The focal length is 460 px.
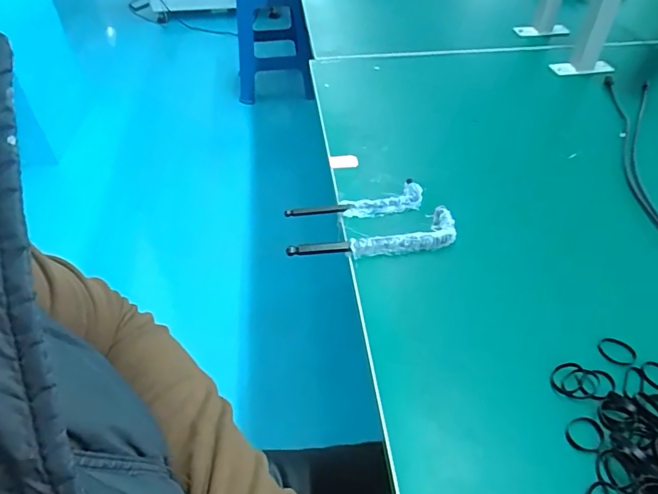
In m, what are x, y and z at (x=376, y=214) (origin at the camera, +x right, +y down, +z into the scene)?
(0.052, -0.036, 0.511)

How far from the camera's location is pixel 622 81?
72.0cm

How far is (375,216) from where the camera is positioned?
511 millimetres

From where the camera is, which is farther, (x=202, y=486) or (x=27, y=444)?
(x=202, y=486)

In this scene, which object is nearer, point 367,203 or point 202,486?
point 202,486

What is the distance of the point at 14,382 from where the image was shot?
0.373 feet

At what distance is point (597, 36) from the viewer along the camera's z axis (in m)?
0.747

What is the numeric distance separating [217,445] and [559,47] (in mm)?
855

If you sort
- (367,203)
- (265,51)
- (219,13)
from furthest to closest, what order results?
(219,13)
(265,51)
(367,203)

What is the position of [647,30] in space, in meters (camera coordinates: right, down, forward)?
(0.636, -0.431, 0.925)

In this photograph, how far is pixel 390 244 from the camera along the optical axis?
18.44 inches

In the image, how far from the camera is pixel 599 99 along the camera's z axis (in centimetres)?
70.5

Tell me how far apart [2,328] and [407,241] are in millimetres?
391

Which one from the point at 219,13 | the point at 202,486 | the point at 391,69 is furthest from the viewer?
the point at 219,13

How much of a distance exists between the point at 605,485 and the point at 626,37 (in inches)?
33.60

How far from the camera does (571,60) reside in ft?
2.498

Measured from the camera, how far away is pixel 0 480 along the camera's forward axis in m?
0.129

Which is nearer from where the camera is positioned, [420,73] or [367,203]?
[367,203]

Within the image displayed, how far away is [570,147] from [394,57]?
1.115 ft

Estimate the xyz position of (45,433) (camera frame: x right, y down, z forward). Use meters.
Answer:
(-0.070, 0.046, 0.114)

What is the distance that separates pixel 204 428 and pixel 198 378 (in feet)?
0.143

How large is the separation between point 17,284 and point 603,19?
904mm

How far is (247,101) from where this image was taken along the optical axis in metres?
2.045
